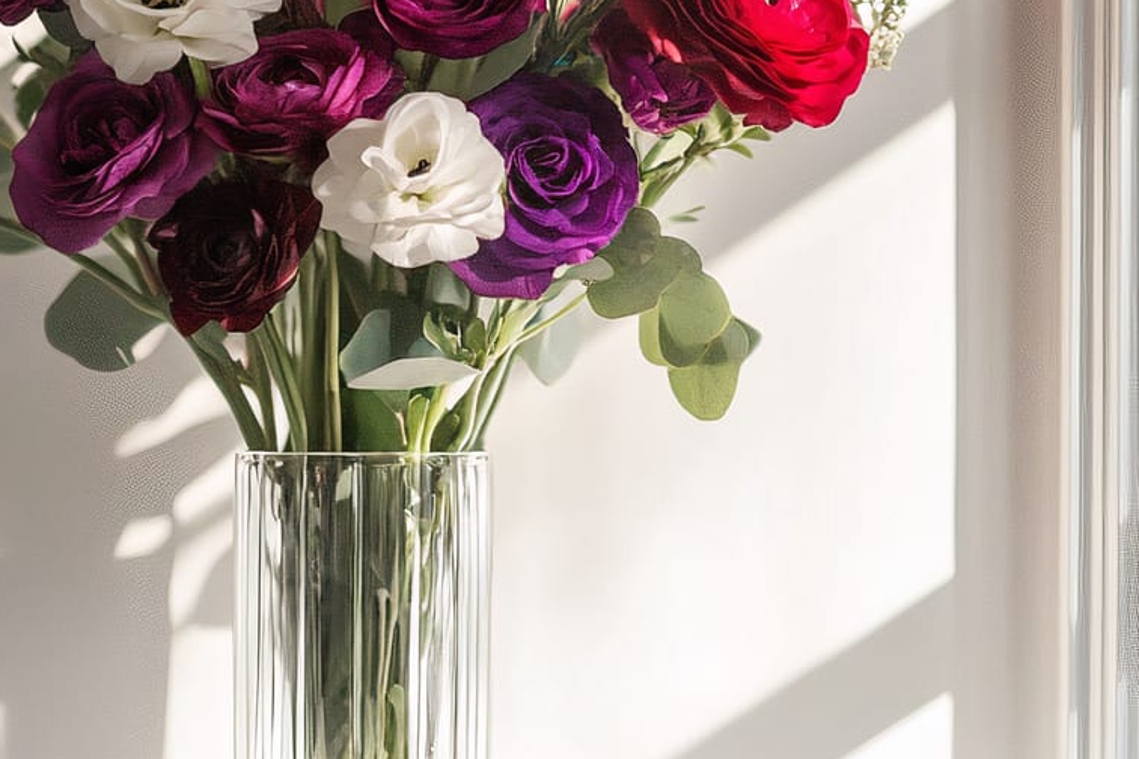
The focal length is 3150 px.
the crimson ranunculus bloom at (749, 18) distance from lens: 103 centimeters.
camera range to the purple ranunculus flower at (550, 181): 104 centimeters.
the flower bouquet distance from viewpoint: 102 centimeters.
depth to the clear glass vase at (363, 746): 106 centimeters.
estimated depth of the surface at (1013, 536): 129 centimeters.
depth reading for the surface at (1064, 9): 129 centimeters.
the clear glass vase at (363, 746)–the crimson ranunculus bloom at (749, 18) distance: 28 centimeters.
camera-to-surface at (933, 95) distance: 129 centimeters.
